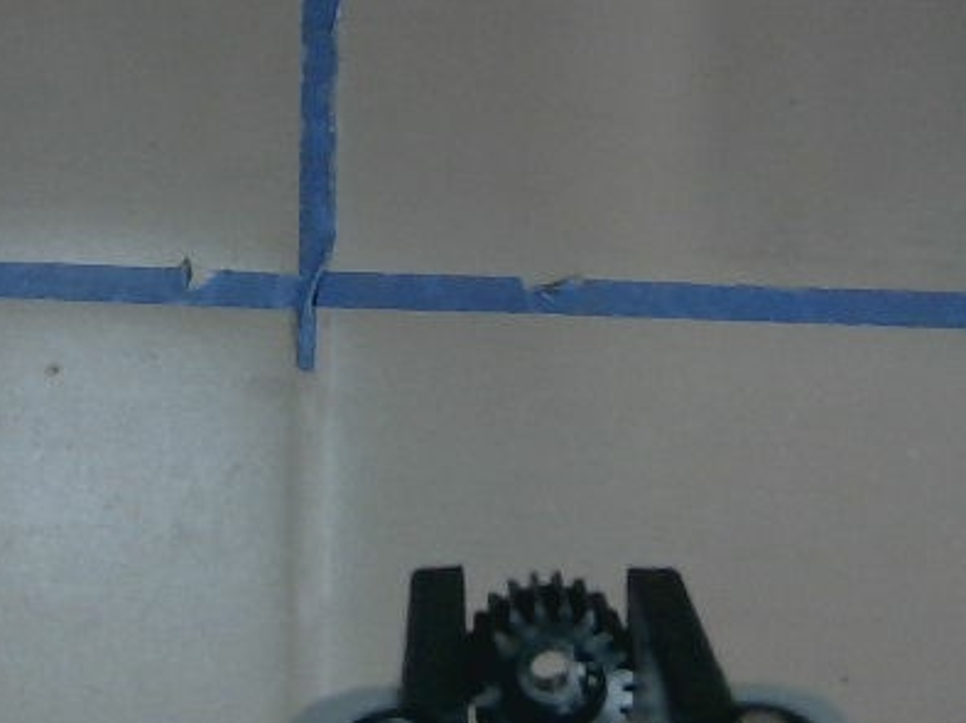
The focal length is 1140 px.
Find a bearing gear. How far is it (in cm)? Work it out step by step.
Position in the image: (562, 623)
Edges: (476, 672), (625, 662)
Size in the image = √((625 − 476)² + (672 − 662)²) = 149 px
Actual size ≈ 1.8 cm
Depth = focal length × actual size / size in the image = 1140 × 1.8 / 149 = 13.8 cm
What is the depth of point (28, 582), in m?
0.321
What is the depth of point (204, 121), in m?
0.298
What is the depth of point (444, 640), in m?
0.131
